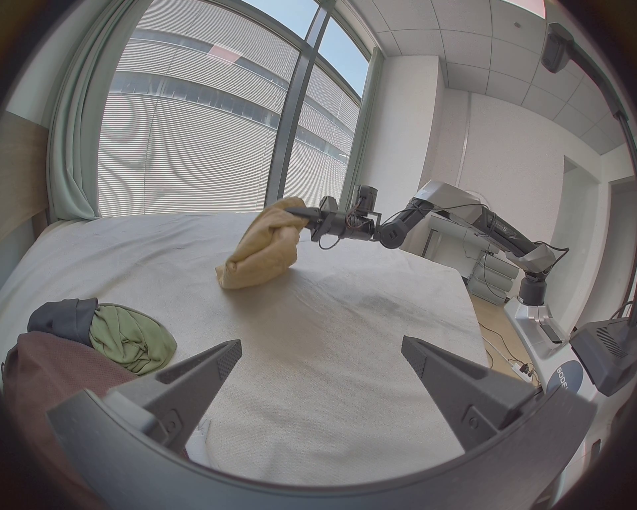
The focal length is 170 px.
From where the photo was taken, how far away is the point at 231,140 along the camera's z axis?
1.03 metres

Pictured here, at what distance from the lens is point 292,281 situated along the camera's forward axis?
44.3cm

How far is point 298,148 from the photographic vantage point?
1.44m

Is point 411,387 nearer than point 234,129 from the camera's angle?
Yes

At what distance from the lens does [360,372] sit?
23.2 centimetres

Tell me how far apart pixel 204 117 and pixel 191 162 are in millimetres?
321

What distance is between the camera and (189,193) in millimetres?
940

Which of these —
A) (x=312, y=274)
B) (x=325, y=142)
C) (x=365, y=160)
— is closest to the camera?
(x=312, y=274)

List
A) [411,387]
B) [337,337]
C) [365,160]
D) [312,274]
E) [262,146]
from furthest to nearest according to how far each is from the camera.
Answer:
[365,160] → [262,146] → [312,274] → [337,337] → [411,387]

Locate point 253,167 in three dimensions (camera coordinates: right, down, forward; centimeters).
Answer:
(-53.2, -72.1, 127.4)

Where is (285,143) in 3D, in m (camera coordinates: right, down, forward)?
(-0.275, -0.940, 1.280)

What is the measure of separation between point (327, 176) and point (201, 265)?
1.80m

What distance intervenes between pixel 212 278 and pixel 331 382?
0.33 metres

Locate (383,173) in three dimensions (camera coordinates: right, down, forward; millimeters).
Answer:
(787, -982, 1880)

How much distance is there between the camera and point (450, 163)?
6.305 ft

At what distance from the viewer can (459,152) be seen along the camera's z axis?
5.945ft

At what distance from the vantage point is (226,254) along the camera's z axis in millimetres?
485

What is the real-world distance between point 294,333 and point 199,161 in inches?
48.74

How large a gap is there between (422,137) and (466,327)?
2102mm

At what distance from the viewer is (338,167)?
195.6 cm

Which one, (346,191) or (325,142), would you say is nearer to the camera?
(325,142)

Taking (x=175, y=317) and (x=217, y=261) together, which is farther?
(x=217, y=261)

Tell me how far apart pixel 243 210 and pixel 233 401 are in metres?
1.41
